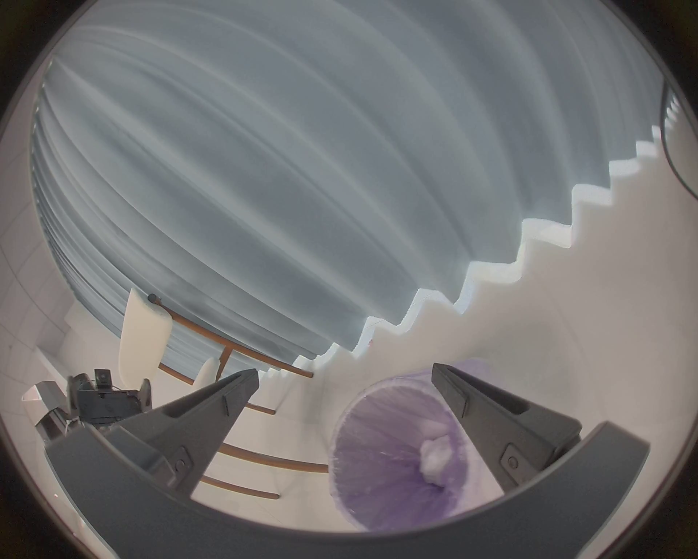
Prompt: In this image, is point <376, 191> over 75cm away from the camera? True or false?
Response: False.

Prompt: Estimate the camera's range to point <275, 335>.
Response: It's about 70.4cm away.

Prompt: Let me know whether point <196, 190> is farther from the camera than 30cm. True or false?
Response: True.

Prompt: Please determine how far apart point <512, 363> and point <196, 190> are.
Response: 86.9cm

Prompt: Estimate how far point <365, 248> lies from point <397, 156> in the physical scene.
Response: Somewhere around 22.6cm.

Prompt: What distance separates point <397, 156> from the camera?
Response: Looks like 30.3cm.

Prompt: What is the depth value of point <365, 248>?
Response: The depth is 47.0cm.

